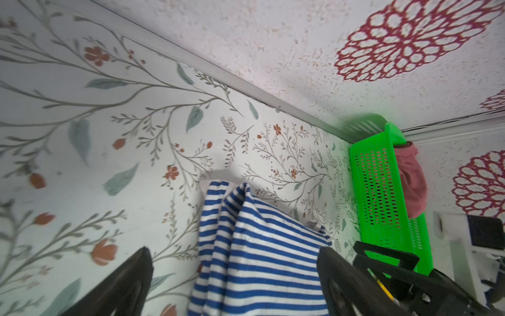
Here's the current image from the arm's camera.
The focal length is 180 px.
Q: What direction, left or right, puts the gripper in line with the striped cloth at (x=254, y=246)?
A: right
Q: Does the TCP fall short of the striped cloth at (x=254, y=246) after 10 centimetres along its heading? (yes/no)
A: No.
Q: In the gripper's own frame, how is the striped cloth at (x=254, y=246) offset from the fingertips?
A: Right by 1.3 centimetres, down by 7.0 centimetres, forward by 6.0 centimetres.
